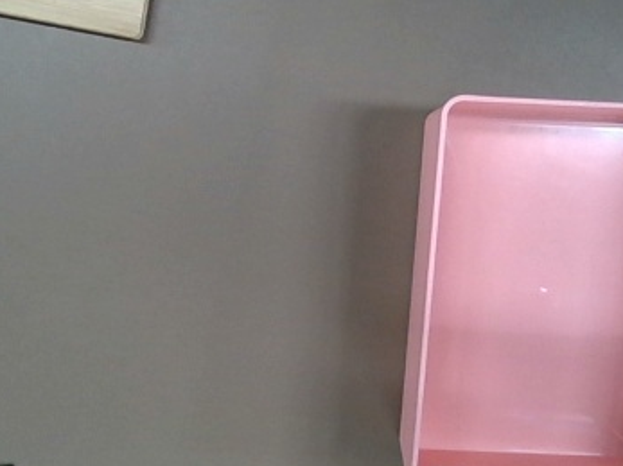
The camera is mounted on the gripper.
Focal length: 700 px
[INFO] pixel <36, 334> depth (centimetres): 60.1
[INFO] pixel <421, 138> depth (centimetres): 58.6
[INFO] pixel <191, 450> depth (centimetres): 62.4
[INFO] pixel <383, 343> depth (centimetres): 61.4
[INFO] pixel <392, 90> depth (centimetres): 57.9
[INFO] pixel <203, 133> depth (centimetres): 57.9
